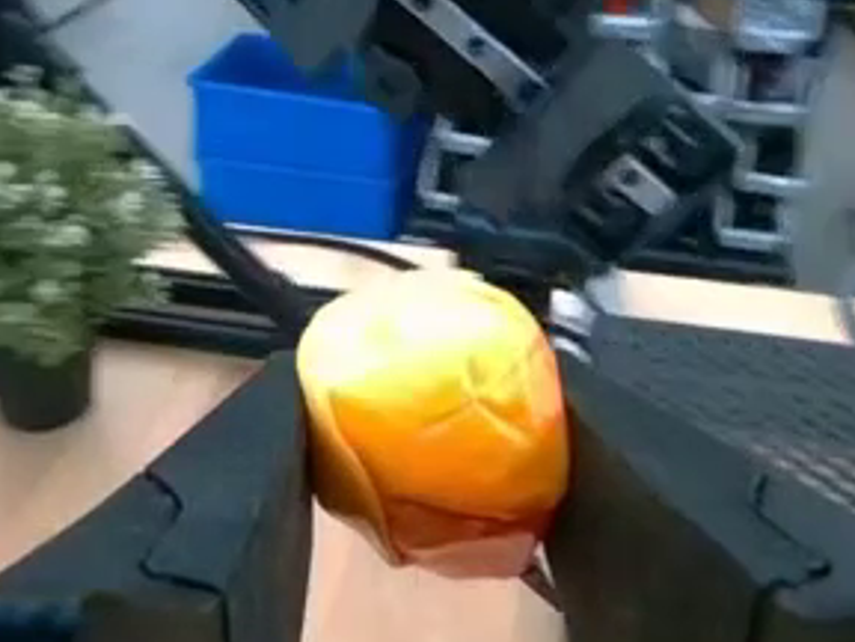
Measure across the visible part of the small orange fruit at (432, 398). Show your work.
Actual size ≈ 2.9 cm
Opposite edges: (415, 270), (457, 574)
Apparent size = √((457 − 415)² + (574 − 270)²) = 307 px
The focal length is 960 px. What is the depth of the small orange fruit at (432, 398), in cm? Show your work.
Distance = focal length × actual size ÷ apparent size = 960 × 2.9 ÷ 307 = 9.1 cm
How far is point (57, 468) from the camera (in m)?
0.59
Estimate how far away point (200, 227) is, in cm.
64.9
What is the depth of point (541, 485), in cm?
8.7
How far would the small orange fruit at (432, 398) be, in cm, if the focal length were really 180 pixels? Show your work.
Distance = focal length × actual size ÷ apparent size = 180 × 2.9 ÷ 307 = 1.7 cm
